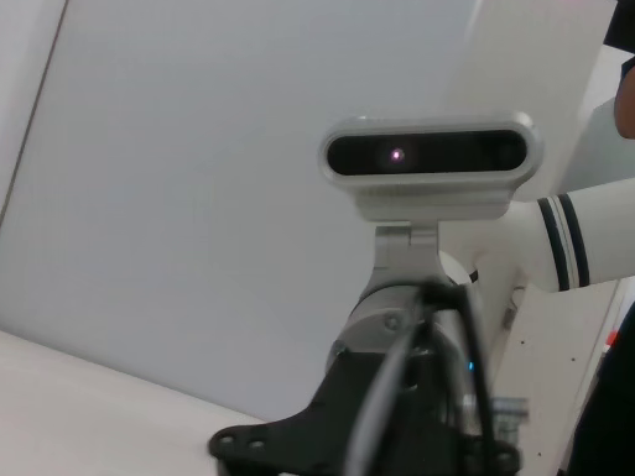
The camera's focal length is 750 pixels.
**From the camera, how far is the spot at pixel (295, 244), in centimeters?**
75.7 centimeters or so.

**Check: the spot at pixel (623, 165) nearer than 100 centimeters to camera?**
no

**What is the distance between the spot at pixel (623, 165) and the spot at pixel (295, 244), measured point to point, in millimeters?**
About 1364 millimeters, straight-line.

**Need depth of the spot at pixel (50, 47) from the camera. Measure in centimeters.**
Looks like 78.2 centimeters.

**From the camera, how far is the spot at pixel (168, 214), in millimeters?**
Close to 770 millimeters.

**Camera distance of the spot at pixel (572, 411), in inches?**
Estimated at 67.4 inches.

